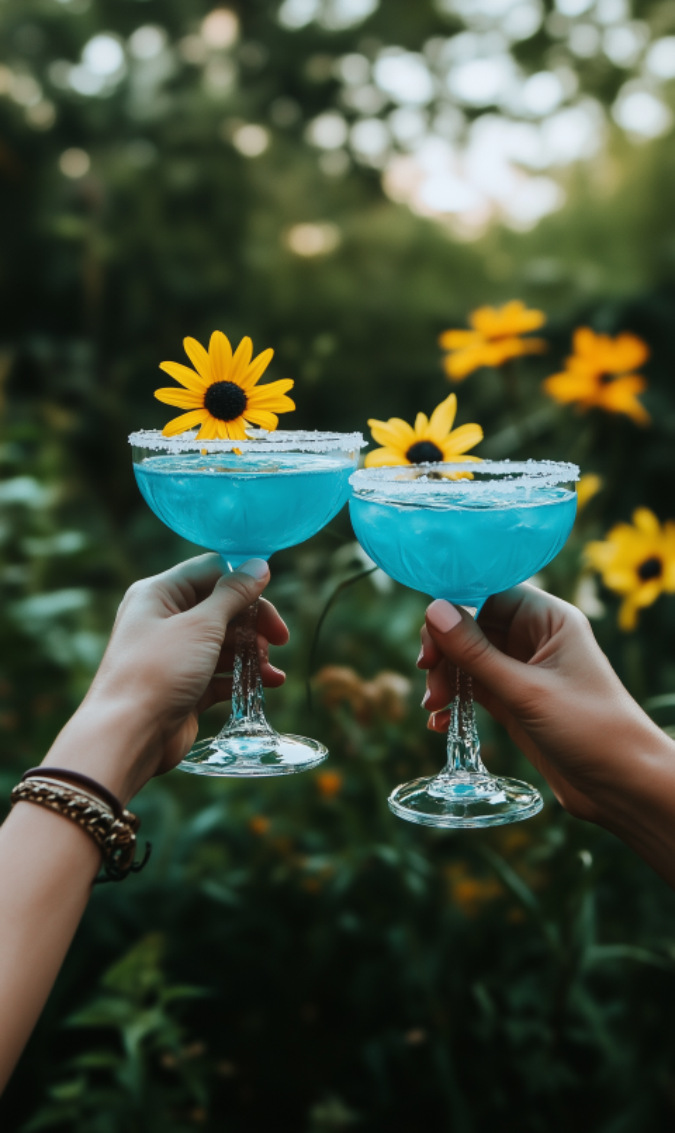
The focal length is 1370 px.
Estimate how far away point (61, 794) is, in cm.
60.0
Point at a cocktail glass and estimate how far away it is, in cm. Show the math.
Location: (464, 568)
Endpoints: (461, 824), (464, 464)
Size in pixels = √((464 − 461)² + (824 − 464)²) = 360 px
Physical size ≈ 16.8 cm
Depth = focal length × physical size ÷ size in pixels = 1370 × 16.8 ÷ 360 = 63.9 cm
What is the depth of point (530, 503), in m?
0.622
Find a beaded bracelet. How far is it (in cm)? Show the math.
Location: (87, 814)
Endpoints: (30, 769), (145, 863)
Size in pixels = √((145 − 30)² + (863 − 769)²) = 149 px
Physical size ≈ 6.6 cm
Depth = focal length × physical size ÷ size in pixels = 1370 × 6.6 ÷ 149 = 60.7 cm
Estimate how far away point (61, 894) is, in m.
0.587
